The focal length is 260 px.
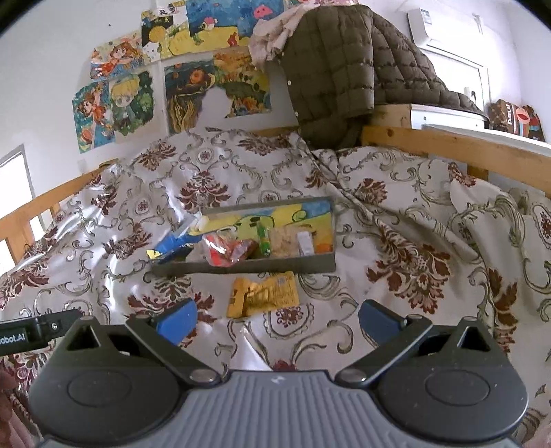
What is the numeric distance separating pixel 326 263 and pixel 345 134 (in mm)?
622

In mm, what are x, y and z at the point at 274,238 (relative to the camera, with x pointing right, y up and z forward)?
(-6, 2, 446)

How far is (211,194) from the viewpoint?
720 mm

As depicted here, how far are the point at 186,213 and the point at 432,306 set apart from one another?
61.7cm

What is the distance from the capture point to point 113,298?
350mm

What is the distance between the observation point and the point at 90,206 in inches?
24.45

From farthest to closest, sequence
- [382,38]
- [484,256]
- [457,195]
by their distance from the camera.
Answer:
[382,38], [457,195], [484,256]

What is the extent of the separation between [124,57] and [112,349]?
1458 mm

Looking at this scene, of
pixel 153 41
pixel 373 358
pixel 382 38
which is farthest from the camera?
pixel 153 41

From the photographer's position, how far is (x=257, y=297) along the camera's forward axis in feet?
1.163

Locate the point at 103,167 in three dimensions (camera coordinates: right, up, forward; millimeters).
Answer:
(-853, 351, 999)

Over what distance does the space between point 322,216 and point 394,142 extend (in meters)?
0.318

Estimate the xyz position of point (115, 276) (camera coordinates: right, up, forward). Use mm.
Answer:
(-312, -72, 416)

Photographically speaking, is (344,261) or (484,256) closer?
(484,256)

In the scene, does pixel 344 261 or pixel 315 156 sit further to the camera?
pixel 315 156

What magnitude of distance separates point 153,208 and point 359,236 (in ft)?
1.820

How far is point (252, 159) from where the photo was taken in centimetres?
79.8

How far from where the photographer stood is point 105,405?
3.7 centimetres

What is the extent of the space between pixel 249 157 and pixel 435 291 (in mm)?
687

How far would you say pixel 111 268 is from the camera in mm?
414

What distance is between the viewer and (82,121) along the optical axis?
3.136 feet

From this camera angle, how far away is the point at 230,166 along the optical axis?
0.783m

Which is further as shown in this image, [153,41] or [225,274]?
[153,41]
